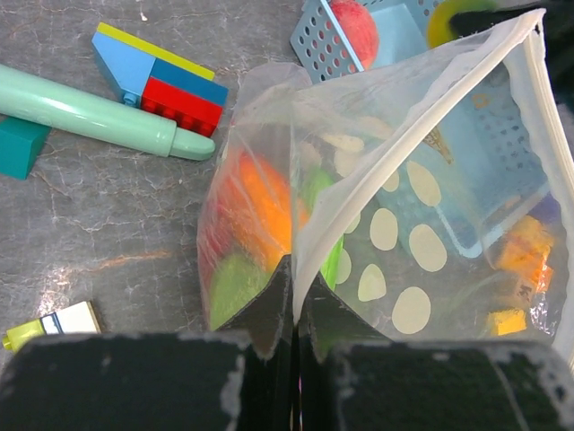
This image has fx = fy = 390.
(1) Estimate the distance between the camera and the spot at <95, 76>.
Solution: 0.334 m
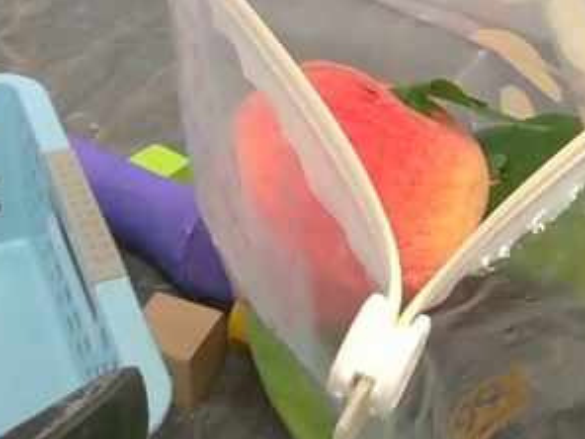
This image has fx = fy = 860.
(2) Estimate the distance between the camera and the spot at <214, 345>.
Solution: 0.344 m
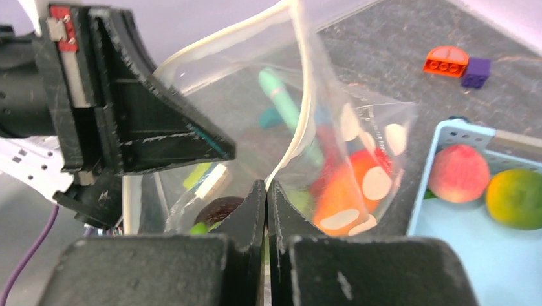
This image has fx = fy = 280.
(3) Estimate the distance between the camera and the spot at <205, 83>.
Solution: 0.612 m
